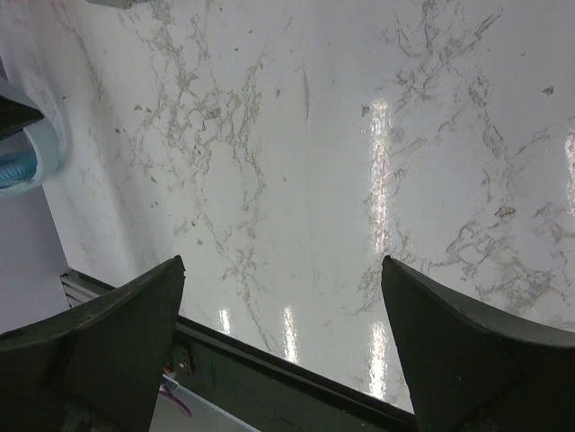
pixel <24, 78> range from camera: 0.564 metres.
pixel <488, 183> or pixel <77, 228> in front: Pixel <488, 183>.
distance camera to pixel <311, 20>: 0.280 metres.
